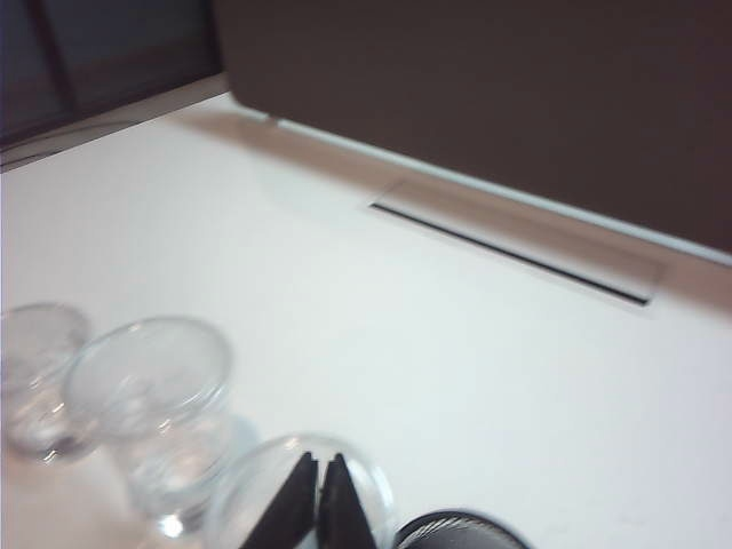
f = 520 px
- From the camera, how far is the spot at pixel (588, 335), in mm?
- 547 millimetres
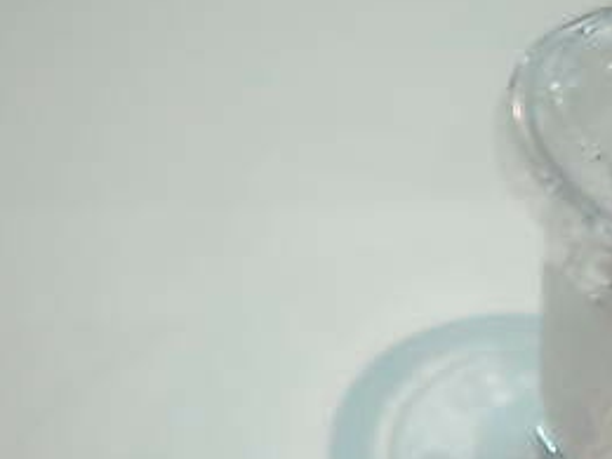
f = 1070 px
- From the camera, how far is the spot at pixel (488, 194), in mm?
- 351 millimetres
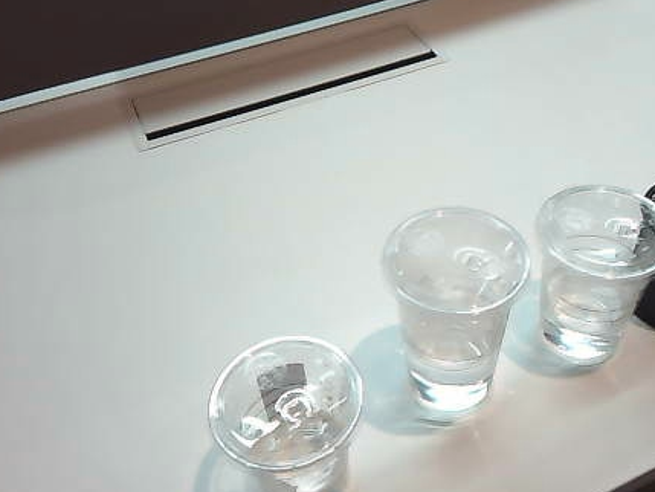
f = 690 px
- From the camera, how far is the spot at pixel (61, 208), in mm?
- 759 millimetres
